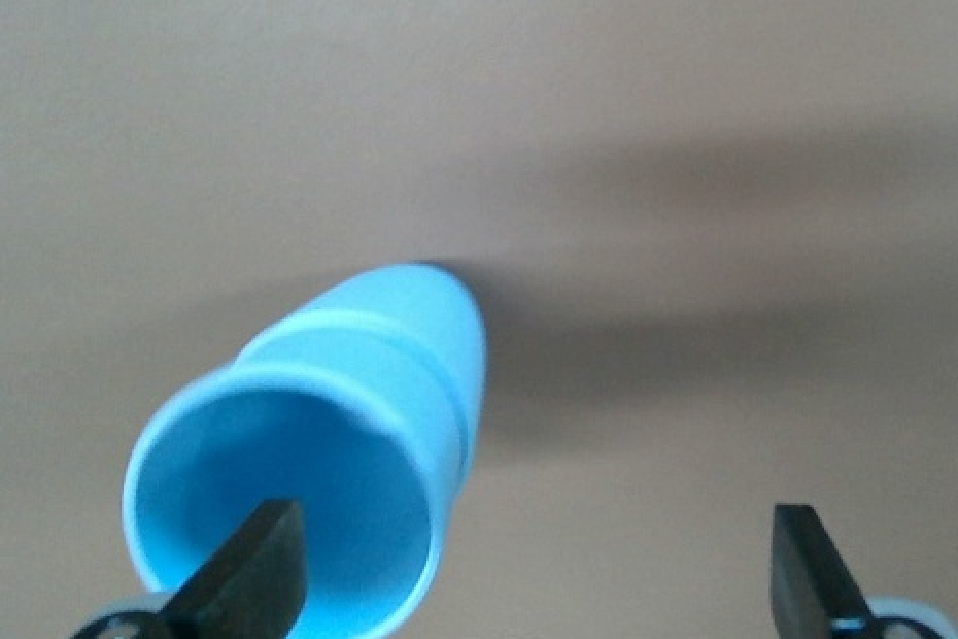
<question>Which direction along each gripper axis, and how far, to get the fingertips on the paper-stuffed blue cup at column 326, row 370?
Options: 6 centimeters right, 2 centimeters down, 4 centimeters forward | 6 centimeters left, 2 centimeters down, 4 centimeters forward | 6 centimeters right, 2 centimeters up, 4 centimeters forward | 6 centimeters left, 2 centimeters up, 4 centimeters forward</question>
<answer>6 centimeters left, 2 centimeters up, 4 centimeters forward</answer>
